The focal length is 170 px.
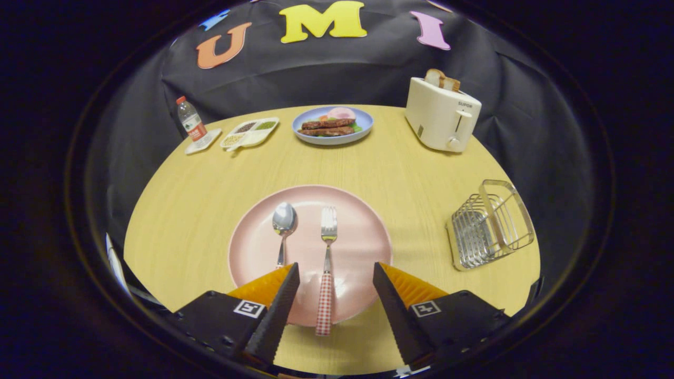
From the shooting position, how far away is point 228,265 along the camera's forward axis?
0.15 meters

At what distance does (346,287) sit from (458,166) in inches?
13.96

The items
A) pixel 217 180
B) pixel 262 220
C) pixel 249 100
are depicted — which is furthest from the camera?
pixel 249 100

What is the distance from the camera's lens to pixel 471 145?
1.236 feet

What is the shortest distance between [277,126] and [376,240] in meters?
0.44

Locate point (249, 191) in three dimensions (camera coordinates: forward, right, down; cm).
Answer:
(27.1, -16.3, -0.3)

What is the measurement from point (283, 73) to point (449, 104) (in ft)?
1.98

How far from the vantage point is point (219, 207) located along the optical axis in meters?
0.25

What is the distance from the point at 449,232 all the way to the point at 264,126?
1.677ft

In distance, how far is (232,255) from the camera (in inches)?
6.46

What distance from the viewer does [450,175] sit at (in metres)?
0.29

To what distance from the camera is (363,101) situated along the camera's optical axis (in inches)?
23.52

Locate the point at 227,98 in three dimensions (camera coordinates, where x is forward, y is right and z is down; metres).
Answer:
(0.504, -0.517, -0.493)

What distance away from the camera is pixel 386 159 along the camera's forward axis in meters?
0.32

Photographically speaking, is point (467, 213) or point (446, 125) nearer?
point (467, 213)

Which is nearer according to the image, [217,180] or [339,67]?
[217,180]

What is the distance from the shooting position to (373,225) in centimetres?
20.8
